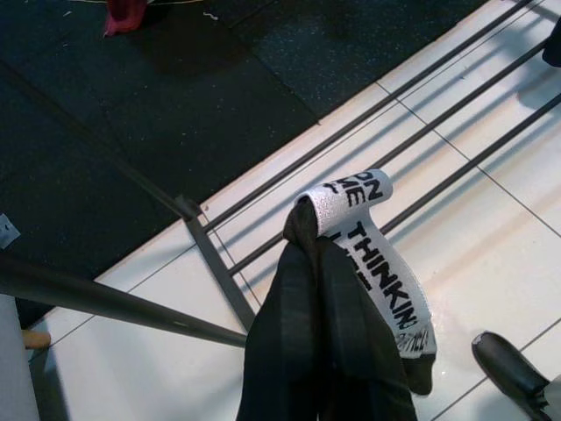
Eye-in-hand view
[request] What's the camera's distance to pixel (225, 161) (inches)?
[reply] Somewhere near 33.9 in.
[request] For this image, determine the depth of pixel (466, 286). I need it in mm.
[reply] Depth: 651 mm.
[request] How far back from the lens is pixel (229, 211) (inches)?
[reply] Close to 30.7 in.
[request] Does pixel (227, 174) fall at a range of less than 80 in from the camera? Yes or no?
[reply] Yes.
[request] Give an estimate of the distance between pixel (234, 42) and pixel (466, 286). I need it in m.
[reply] Around 0.863 m, point to point.
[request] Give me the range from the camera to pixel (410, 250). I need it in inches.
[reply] Somewhere near 27.4 in.
